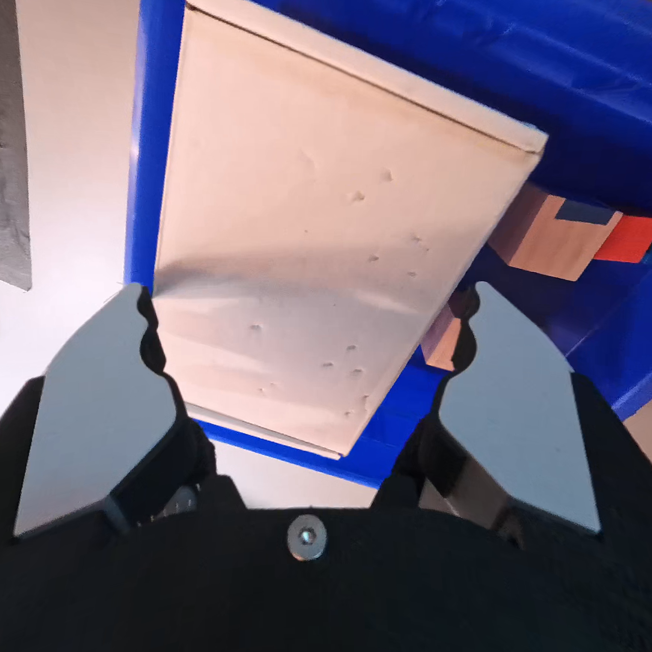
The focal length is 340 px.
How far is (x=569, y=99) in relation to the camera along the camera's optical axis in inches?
5.63

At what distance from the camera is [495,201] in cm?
10.1

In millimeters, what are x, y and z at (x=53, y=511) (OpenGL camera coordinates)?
(-45, -30, -57)

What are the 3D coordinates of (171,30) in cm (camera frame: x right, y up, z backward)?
(-4.5, 8.7, -9.2)

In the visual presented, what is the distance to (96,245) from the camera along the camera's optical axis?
9.39 inches

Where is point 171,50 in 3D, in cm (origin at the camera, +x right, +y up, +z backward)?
(-4.7, 8.3, -9.5)

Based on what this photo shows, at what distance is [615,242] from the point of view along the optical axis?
0.189 metres

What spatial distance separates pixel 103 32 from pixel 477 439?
0.817ft

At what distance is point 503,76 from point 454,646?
0.204 metres

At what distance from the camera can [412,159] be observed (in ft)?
0.314

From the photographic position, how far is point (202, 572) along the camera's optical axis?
0.048 m

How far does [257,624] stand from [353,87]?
0.109 m

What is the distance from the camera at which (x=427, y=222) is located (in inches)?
4.20

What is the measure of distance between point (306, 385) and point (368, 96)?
0.348 ft

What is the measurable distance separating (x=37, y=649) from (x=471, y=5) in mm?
166

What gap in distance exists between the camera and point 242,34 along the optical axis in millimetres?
80

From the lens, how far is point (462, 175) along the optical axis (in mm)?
97

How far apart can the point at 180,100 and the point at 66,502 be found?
9.8 cm
